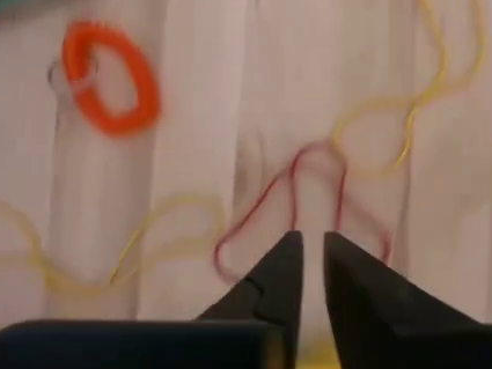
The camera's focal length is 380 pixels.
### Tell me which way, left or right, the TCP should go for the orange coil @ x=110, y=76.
left

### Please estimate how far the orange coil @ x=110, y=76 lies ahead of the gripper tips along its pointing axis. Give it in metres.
0.102 m

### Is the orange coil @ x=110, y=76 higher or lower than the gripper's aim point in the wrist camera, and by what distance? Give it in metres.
up: 0.038 m

